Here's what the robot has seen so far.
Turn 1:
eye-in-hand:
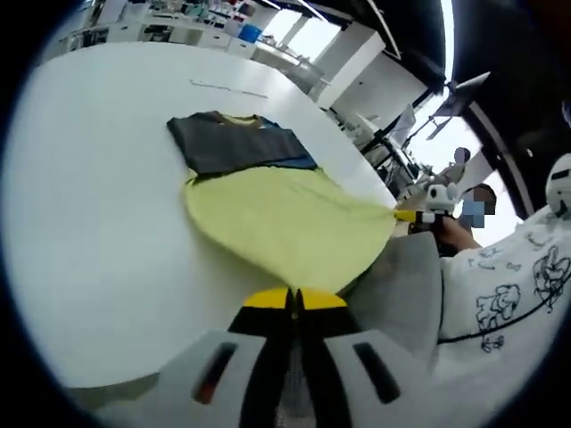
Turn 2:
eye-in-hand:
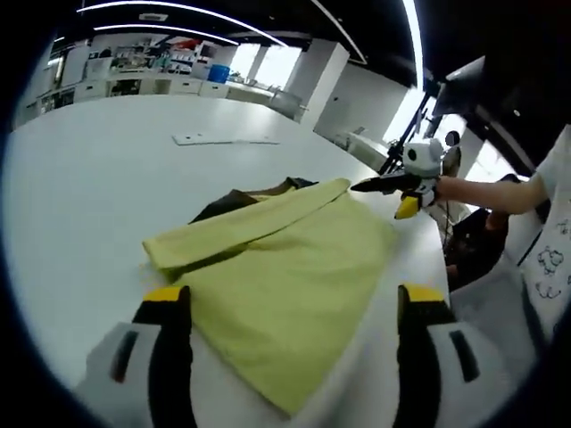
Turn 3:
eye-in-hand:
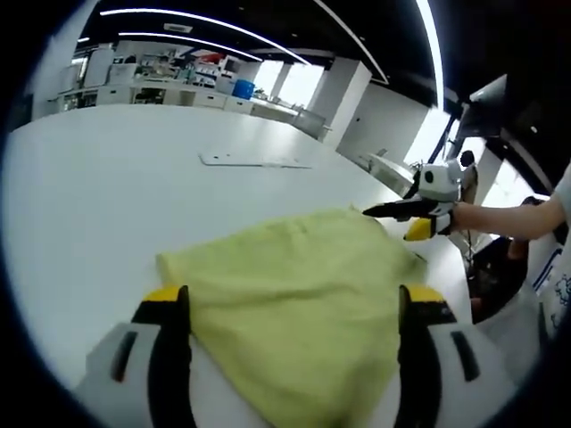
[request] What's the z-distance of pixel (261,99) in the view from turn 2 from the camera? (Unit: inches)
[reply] Approx. 105.2 inches
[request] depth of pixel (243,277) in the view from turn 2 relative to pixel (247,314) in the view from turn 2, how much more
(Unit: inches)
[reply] Approx. 1.0 inches
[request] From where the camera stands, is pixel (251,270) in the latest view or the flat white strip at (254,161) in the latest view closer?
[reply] Pixel (251,270) in the latest view
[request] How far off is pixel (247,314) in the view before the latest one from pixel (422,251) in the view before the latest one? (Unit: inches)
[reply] Approx. 16.0 inches
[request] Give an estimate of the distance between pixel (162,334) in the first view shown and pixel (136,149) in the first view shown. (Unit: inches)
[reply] Approx. 10.2 inches
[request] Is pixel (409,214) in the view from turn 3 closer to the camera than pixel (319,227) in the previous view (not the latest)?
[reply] No
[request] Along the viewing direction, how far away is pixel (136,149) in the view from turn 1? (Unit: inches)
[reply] Approx. 8.0 inches
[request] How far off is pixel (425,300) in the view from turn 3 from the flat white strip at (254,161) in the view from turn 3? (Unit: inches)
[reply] Approx. 14.8 inches
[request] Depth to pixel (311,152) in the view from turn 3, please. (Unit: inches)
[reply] Approx. 26.2 inches
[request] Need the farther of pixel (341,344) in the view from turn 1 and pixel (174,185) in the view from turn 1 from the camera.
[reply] Pixel (174,185) in the view from turn 1
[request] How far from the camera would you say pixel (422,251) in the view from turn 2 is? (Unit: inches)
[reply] Approx. 13.9 inches
